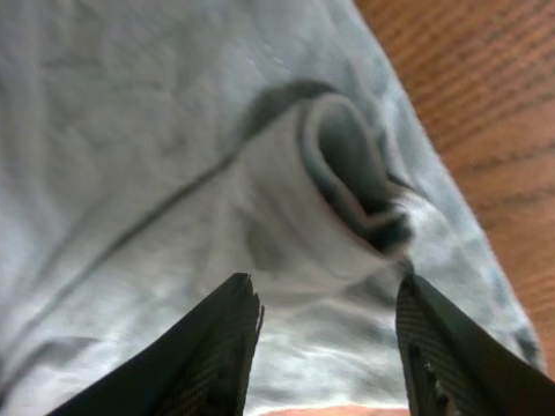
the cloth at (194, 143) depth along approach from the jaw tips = 2.7 centimetres
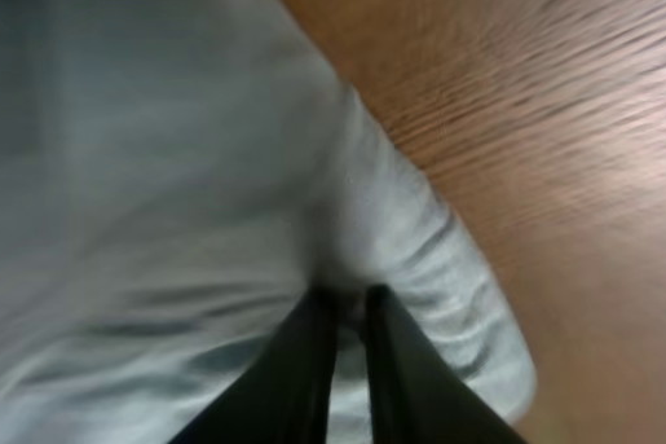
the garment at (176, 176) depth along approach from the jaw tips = 1.0 centimetres
